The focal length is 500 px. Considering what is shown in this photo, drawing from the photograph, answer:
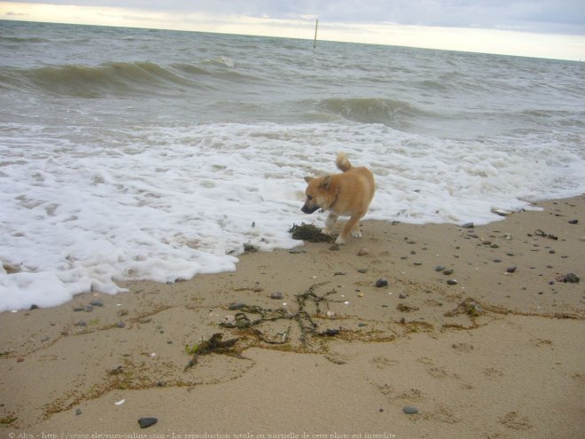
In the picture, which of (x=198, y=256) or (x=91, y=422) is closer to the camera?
(x=91, y=422)

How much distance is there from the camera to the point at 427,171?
8.73 metres

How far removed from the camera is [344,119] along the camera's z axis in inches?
542

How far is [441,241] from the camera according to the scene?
19.4 feet

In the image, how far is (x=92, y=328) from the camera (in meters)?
3.66

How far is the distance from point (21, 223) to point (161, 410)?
137 inches

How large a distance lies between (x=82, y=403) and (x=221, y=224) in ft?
10.3

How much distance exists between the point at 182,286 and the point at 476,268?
9.65 ft

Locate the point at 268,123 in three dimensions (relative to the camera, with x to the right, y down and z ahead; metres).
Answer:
(-0.59, -2.31, 12.15)

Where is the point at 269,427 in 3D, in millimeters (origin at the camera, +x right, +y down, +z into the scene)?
(-126, 1116, 2701)

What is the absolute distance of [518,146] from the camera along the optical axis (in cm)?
1162

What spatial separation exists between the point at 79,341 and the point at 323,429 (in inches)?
72.8

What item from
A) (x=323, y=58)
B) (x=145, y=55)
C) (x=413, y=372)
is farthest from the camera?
(x=323, y=58)

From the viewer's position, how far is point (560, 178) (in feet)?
31.1

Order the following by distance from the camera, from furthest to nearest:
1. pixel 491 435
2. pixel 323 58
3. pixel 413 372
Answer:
1. pixel 323 58
2. pixel 413 372
3. pixel 491 435

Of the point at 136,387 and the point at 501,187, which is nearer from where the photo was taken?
the point at 136,387

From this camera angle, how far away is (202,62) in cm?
2253

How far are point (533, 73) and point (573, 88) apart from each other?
10545 mm

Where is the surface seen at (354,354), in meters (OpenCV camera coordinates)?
(0.42, 0.92, 3.46)

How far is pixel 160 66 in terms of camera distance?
19484 millimetres

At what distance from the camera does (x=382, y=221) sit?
659 centimetres

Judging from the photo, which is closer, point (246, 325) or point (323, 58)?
point (246, 325)

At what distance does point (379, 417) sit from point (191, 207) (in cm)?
397
